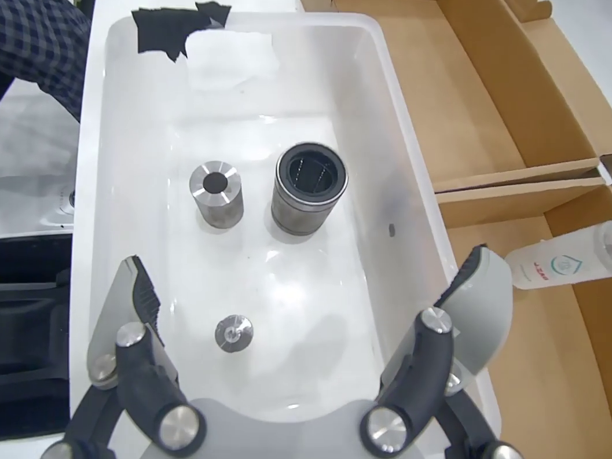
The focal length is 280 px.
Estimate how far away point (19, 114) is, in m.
0.855
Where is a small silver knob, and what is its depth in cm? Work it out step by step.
Position in the image: (233, 333)
Endpoints: (226, 317), (242, 350)
Size in pixels = √((242 − 226)² + (350 − 317)²) = 37 px
Physical size ≈ 2.5 cm
Depth = focal length × physical size / size in pixels = 280 × 2.5 / 37 = 18.9 cm
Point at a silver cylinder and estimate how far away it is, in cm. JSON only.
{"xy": [217, 193], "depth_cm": 20.2}
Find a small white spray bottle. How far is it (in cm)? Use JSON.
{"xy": [582, 260], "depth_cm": 18.7}
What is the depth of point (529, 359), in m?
0.242
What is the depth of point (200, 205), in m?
0.206
